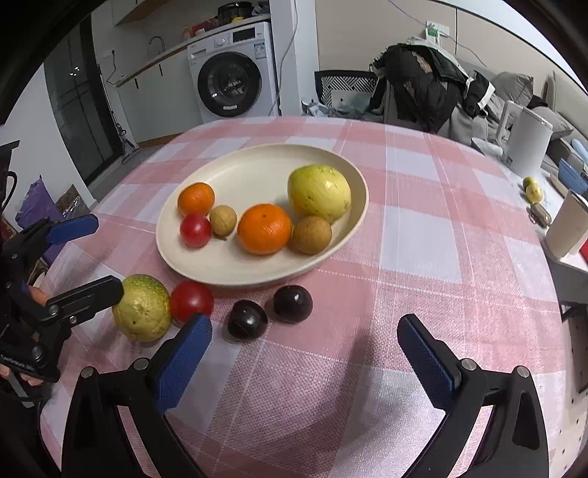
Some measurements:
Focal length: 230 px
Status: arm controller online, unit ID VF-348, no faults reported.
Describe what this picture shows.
Black robot grippers reach over a pink checked tabletop with a plate of round fruits and vegetables, while a washing machine and a cluttered seating area are visible behind.
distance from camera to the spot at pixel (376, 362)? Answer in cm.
13.2
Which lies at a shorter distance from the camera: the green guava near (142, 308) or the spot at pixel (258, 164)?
green guava near (142, 308)
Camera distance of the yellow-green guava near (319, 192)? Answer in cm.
17.5
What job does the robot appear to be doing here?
It appears to be moving round fruits and vegetables between the table and a plate.
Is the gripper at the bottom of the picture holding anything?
No, its black fingers are open with nothing between them.
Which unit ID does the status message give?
VF-348
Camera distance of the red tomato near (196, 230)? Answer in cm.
18.5
